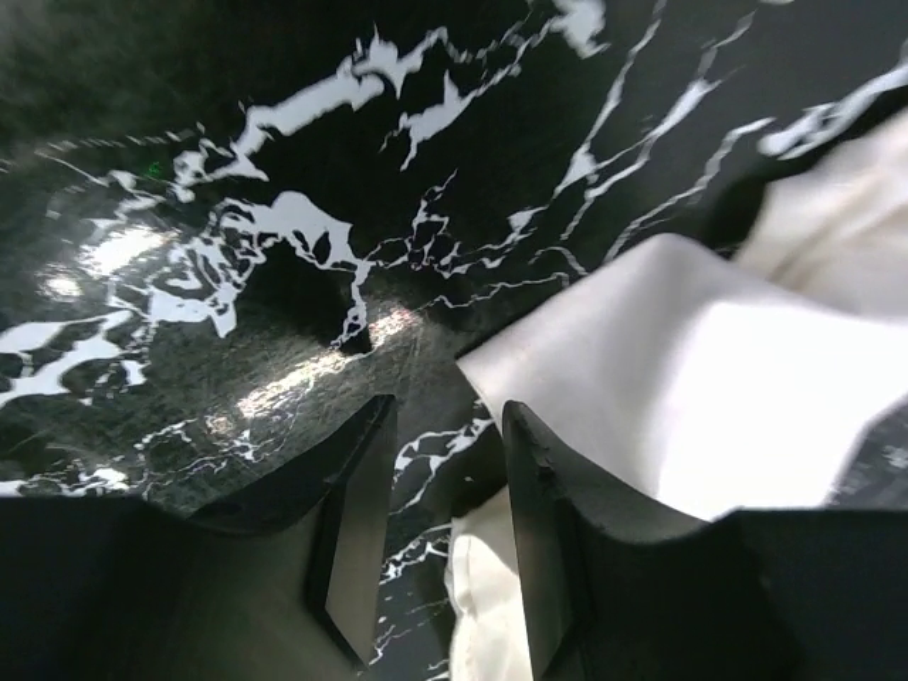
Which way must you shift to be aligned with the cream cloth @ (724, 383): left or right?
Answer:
right
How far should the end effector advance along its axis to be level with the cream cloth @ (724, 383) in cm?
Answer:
1.1 cm
